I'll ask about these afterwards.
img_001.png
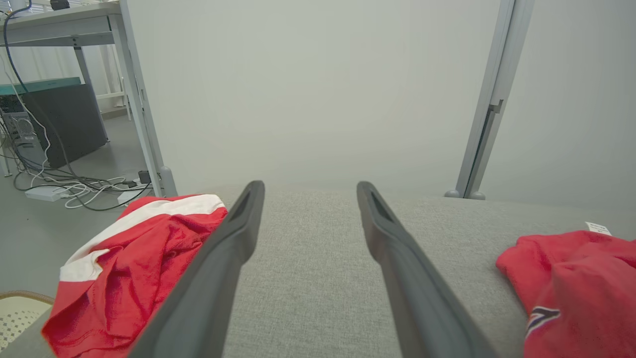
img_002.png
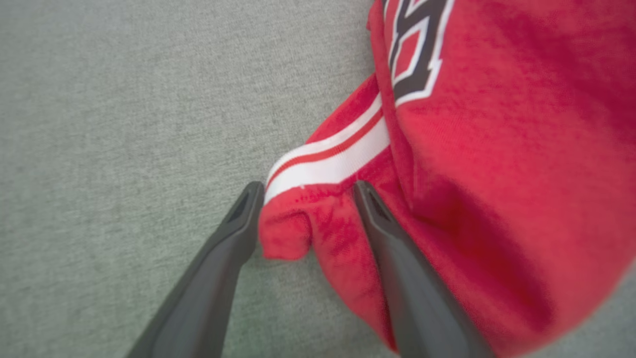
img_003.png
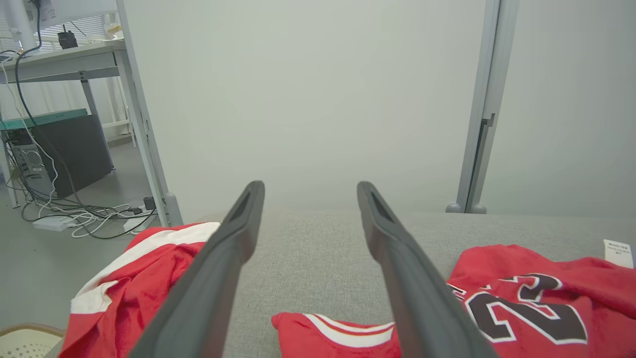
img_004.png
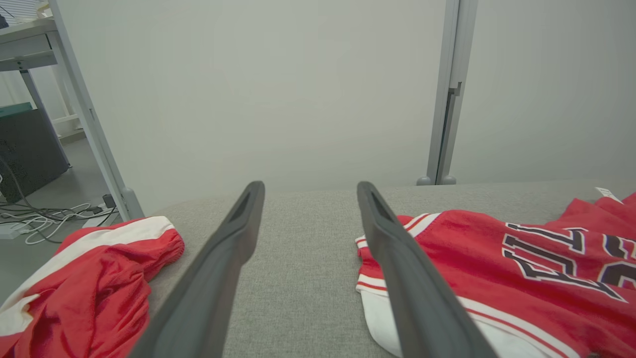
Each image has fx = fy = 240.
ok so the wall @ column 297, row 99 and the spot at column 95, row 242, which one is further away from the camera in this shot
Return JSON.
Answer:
{"value": "wall @ column 297, row 99"}
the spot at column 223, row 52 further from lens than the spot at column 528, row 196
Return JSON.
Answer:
{"value": true}
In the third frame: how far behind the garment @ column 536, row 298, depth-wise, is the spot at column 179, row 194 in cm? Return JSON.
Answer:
{"value_cm": 67.9}
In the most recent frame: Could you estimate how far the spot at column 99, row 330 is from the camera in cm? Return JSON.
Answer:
{"value_cm": 19.6}
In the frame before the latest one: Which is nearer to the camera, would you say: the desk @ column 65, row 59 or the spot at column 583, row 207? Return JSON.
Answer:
{"value": "spot at column 583, row 207"}
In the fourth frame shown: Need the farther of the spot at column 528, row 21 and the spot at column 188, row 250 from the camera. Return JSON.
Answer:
{"value": "spot at column 528, row 21"}
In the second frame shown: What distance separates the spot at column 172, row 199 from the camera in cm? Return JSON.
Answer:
{"value_cm": 10.3}
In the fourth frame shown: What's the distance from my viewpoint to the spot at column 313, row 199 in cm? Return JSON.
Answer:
{"value_cm": 42.0}
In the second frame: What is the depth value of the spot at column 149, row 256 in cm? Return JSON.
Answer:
{"value_cm": 9.6}
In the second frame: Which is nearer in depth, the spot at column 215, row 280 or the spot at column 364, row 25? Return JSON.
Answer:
{"value": "spot at column 215, row 280"}
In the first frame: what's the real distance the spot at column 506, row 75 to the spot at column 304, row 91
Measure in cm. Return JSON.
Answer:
{"value_cm": 50.2}
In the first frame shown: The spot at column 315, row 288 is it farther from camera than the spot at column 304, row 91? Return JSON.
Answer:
{"value": false}
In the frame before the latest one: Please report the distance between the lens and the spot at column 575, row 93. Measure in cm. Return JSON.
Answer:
{"value_cm": 56.4}
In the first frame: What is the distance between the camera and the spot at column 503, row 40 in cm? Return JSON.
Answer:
{"value_cm": 55.0}
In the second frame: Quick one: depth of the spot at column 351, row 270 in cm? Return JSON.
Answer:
{"value_cm": 8.4}
